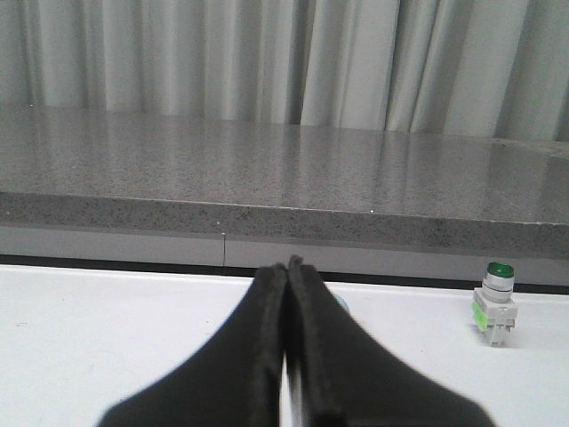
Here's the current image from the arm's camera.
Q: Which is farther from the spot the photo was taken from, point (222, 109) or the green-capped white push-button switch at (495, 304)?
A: point (222, 109)
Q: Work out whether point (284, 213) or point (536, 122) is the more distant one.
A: point (536, 122)
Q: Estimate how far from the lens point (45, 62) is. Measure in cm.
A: approx. 107 cm
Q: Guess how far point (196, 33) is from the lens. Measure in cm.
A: approx. 109 cm
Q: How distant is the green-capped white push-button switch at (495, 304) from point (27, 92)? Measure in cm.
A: approx. 119 cm
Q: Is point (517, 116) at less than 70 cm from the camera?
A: no
